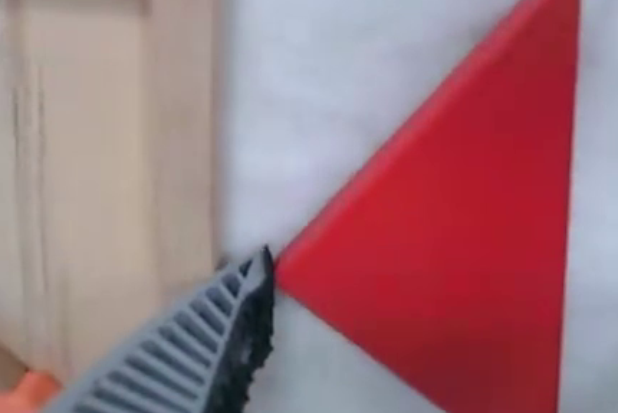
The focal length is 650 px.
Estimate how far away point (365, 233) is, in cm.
10.9
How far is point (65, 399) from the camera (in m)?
0.087
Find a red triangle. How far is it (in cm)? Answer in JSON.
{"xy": [433, 261], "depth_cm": 11.1}
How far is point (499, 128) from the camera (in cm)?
10.2
